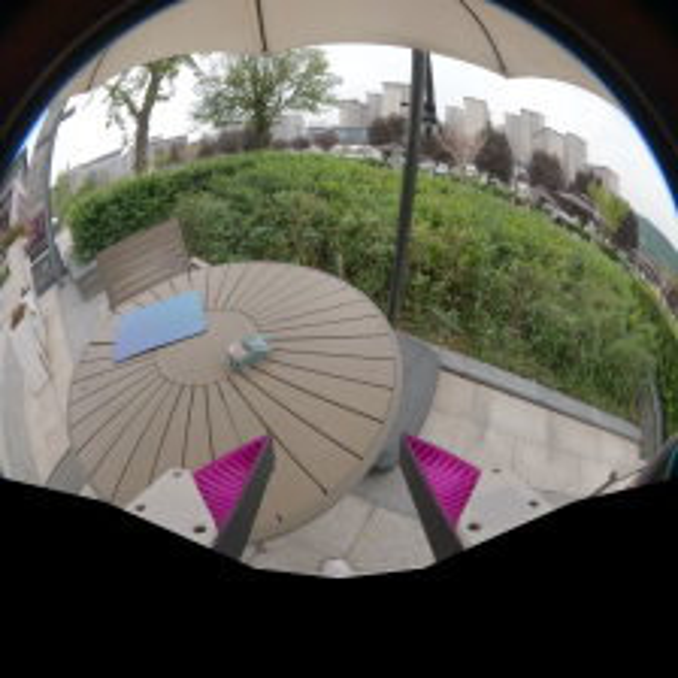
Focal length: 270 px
Distance (the umbrella pole near <404, 213>, the spot at pixel <513, 464>)	1.4 meters
the spot at pixel <494, 273> depth value	1.4 meters
the spot at pixel <513, 464> depth from viewpoint	1.1 meters
